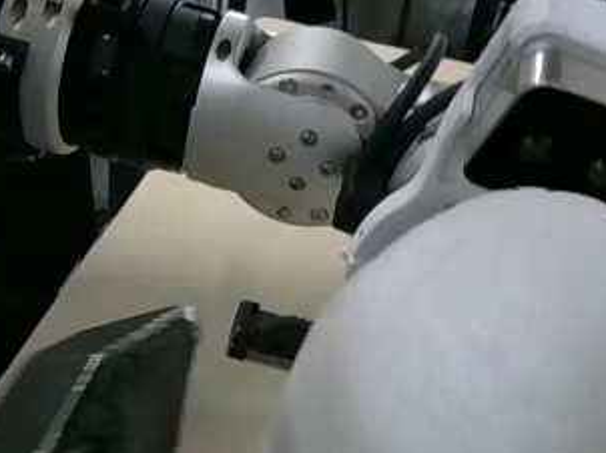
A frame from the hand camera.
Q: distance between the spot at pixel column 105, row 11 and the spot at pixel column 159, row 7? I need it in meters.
0.017 meters.
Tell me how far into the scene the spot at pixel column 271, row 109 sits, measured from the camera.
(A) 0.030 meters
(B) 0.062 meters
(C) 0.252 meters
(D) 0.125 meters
(C) 0.252 meters
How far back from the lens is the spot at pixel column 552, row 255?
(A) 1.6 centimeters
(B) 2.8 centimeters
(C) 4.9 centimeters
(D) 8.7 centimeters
(D) 8.7 centimeters
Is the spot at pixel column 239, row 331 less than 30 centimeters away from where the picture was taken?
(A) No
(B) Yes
(B) Yes
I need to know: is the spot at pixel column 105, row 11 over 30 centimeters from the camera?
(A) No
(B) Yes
(A) No
